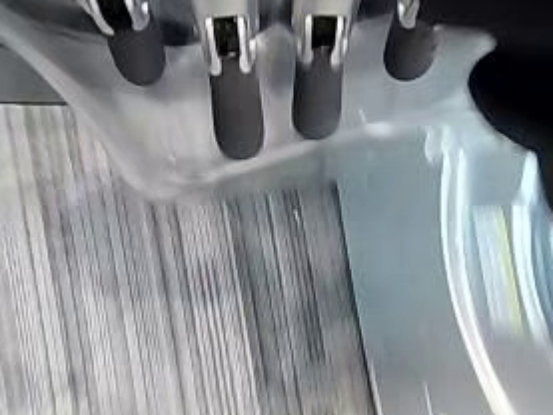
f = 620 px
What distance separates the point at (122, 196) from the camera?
~60.9 centimeters
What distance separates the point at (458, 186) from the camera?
~47.9 centimeters
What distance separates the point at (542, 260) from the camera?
~42.9 centimeters
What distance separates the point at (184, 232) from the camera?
~62.5 centimeters
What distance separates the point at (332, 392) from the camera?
~67.5 centimeters
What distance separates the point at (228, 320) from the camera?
~63.9 centimeters
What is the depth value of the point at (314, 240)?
~66.8 centimeters
